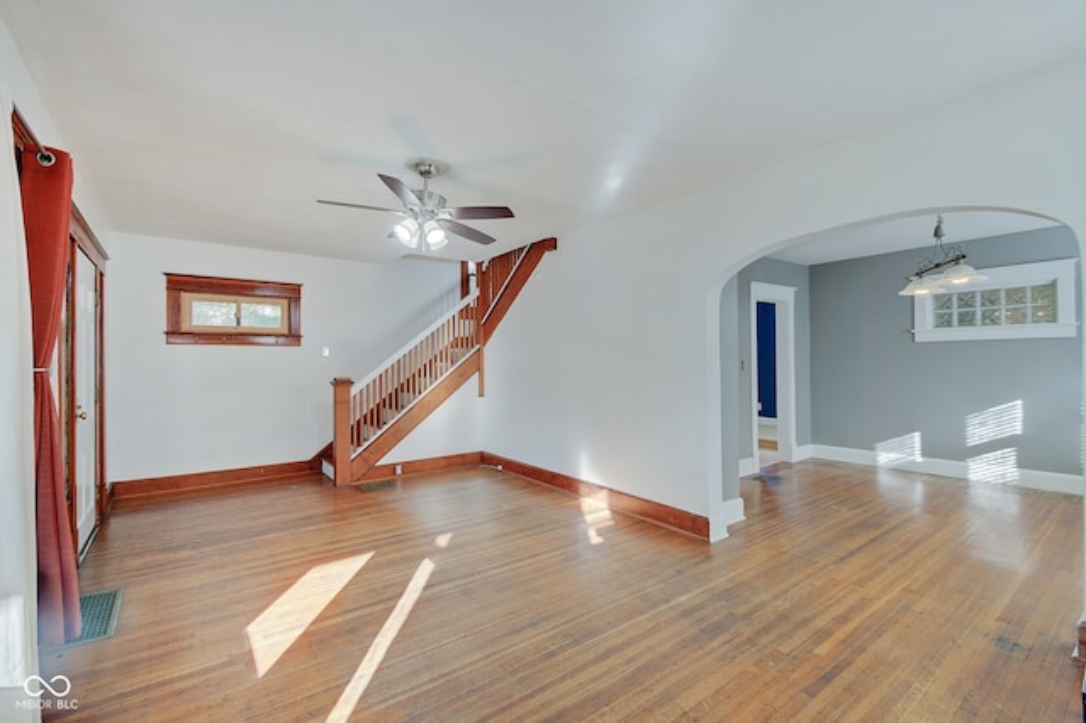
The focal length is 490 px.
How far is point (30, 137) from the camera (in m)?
2.188
